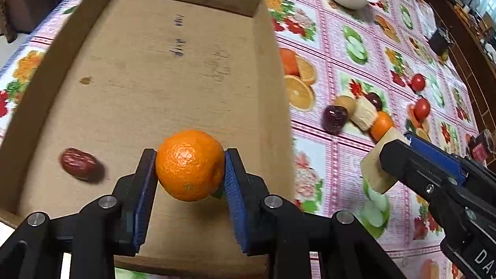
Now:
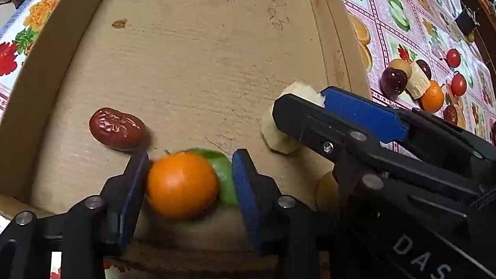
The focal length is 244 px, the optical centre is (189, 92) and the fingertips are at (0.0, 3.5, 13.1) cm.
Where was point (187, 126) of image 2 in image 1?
[131, 163]
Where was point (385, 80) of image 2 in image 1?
[325, 117]
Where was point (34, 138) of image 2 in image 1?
[21, 166]
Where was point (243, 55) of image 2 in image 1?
[182, 105]
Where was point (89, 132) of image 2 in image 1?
[59, 164]
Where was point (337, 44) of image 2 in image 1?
[270, 91]
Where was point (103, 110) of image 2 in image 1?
[69, 149]
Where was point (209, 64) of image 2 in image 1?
[153, 113]
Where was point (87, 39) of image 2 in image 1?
[61, 92]
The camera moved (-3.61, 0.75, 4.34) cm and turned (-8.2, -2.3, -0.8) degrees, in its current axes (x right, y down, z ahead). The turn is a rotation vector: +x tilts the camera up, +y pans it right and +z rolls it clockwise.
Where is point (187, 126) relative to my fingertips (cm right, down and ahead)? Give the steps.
Same point in image 1: (131, 163)
Lens distortion: small
Without the rotation = (131, 163) rotated by (8.2, 2.3, 0.8) degrees = (142, 125)
Shift in x = 142 − 187 = -45 px
Pixels from centre = 142 − 189 = -47 px
Depth = (focal length × move right − pixels from centre × move ahead) / shift = (244 × (-3.61) − (-47) × 4.34) / (-45) = (-880.84 − (-203.98)) / (-45) = -676.86 / (-45) = 15.0 cm
Right of the camera = (x − centre x) × depth / focal length = (187 − 189) × 15.0 / 244 = -0.1 cm
Down from the camera = (y − centre y) × depth / focal length = (126 − 92) × 15.0 / 244 = 2.1 cm
From the fingertips = (right, down, depth) − fingertips = (-0.1, 2.1, 15.0) − (0.0, 3.5, 13.1) = (-0.1, -1.4, 1.9) cm
Between the fingers? no
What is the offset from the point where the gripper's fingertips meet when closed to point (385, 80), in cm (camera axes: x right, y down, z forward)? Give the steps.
Same point in image 1: (325, 117)
Lens distortion: too large to triangulate
Depth by eye ≈ 17.0 cm
Right of the camera ≈ 18.0 cm
Down from the camera ≈ -1.2 cm
From the fingertips = (right, down, depth) − fingertips = (18.0, -1.2, 17.0) − (0.0, 3.5, 13.1) = (18.0, -4.7, 3.9) cm
Between the fingers? no
